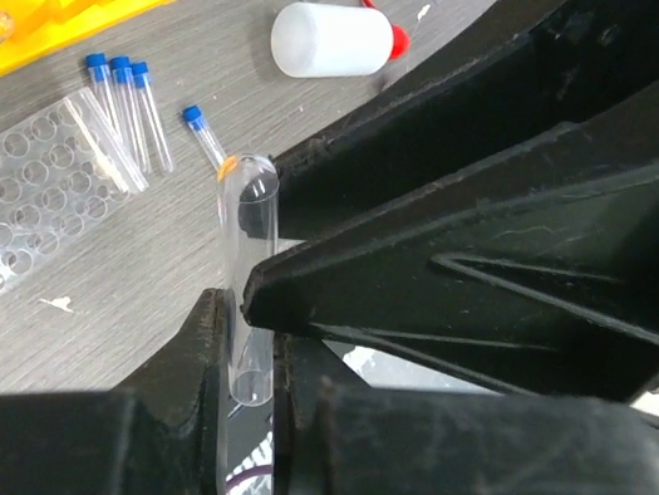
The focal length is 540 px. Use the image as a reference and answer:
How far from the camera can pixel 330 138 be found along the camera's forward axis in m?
0.125

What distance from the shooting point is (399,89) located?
12.5cm

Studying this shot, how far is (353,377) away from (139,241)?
33.1cm

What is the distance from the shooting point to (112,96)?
356 millimetres

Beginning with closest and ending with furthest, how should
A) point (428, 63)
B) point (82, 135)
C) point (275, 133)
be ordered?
point (428, 63) → point (82, 135) → point (275, 133)

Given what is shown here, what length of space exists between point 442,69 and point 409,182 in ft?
0.089

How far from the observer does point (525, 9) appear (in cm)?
12.2

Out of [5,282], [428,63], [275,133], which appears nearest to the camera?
[428,63]

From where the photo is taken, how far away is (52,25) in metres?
0.318

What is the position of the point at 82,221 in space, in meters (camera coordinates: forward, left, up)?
(0.341, 0.164, 0.017)

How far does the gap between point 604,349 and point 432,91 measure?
6.6 centimetres

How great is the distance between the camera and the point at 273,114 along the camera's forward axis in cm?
47.1

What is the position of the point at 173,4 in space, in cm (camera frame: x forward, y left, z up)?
(39.4, 11.8, 18.4)

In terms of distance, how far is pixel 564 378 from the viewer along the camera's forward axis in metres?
0.125

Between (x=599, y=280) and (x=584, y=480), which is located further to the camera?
(x=599, y=280)

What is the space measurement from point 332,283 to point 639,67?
85 mm

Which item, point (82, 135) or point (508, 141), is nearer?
point (508, 141)

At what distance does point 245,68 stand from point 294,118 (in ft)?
0.219

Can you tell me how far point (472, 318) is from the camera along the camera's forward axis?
113 millimetres

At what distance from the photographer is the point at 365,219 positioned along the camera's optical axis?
0.102m

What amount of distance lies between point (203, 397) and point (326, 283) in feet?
0.103

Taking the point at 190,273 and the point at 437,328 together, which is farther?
the point at 190,273

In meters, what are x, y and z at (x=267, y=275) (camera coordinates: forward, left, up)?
(0.101, 0.012, -0.005)
